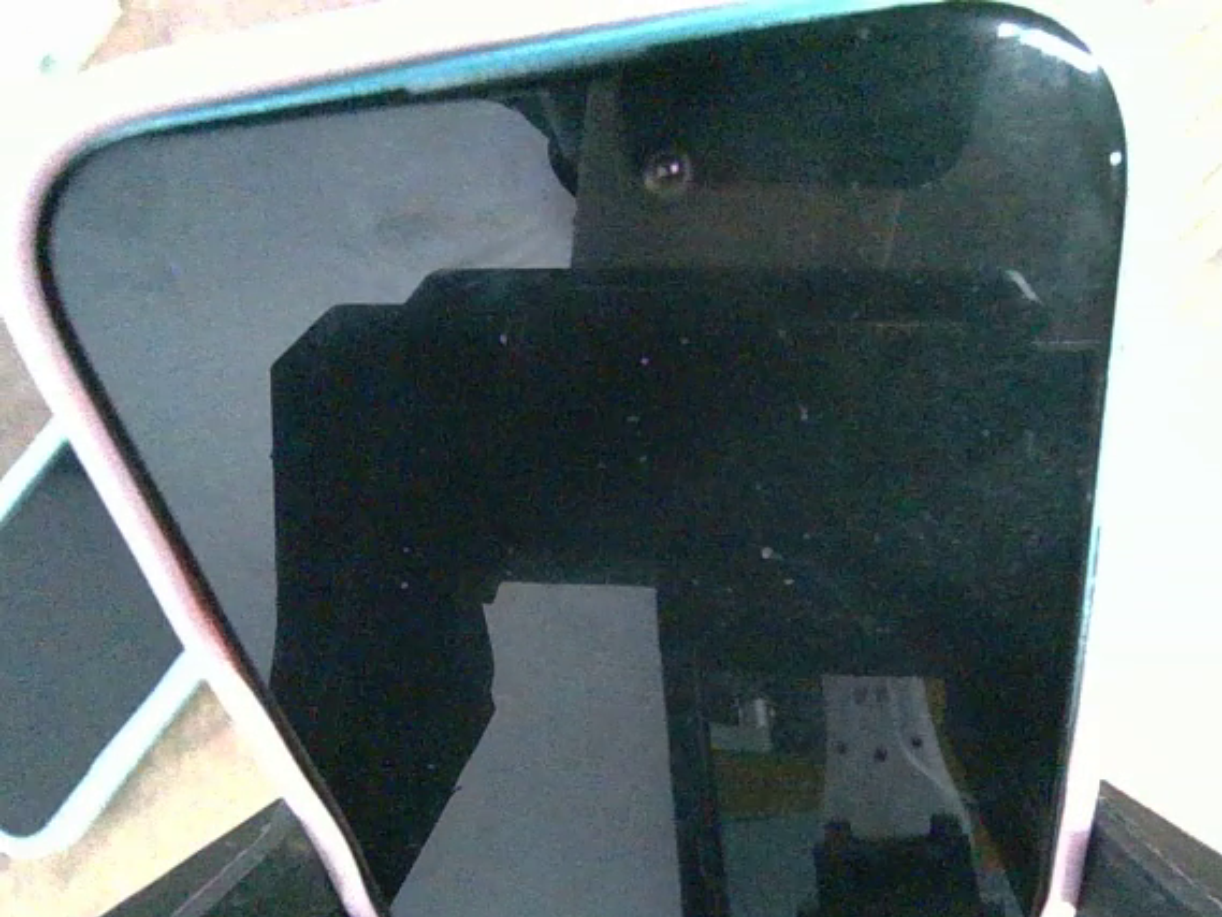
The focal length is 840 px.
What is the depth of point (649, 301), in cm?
6.3
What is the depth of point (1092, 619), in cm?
7.2
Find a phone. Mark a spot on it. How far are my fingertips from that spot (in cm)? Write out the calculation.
Where the fingertips would meet: at (701, 829), depth ≈ 9.5 cm
Phone: at (589, 417), depth ≈ 6.7 cm
Ahead = object depth - fingertip depth = 6.7 - 9.5 = -2.8 cm
Right of the fingertips ≈ -0.9 cm
Down from the fingertips ≈ -4.3 cm
Total distance = sqrt(ahead^2 + right^2 + down^2) = sqrt((-2.8)^2 + (-0.9)^2 + (-4.3)^2) = 5.2 cm
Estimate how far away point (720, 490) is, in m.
0.07
